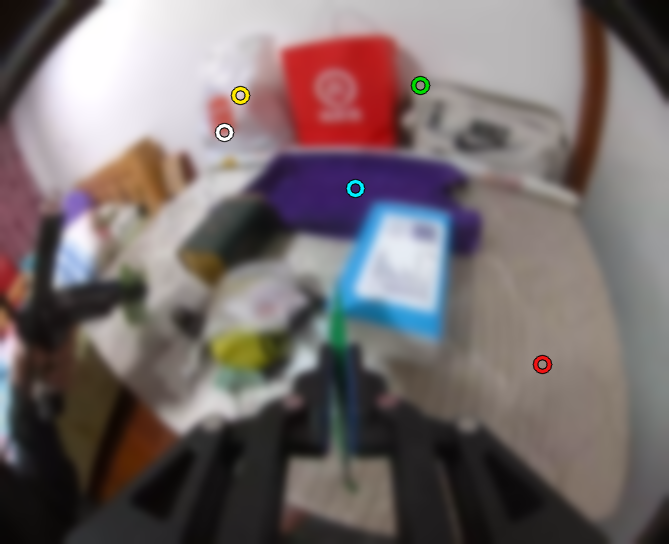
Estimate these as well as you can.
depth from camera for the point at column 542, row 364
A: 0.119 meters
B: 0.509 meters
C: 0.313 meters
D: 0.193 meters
D
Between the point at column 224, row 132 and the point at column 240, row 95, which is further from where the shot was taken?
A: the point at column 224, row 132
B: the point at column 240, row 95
A
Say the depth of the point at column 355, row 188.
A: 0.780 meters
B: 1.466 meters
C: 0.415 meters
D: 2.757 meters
C
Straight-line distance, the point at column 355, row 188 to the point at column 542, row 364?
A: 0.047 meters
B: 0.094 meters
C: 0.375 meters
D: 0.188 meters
C
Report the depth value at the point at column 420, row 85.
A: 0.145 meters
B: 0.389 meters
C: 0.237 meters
B
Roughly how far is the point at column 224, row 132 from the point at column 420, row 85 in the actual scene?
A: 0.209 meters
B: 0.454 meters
B
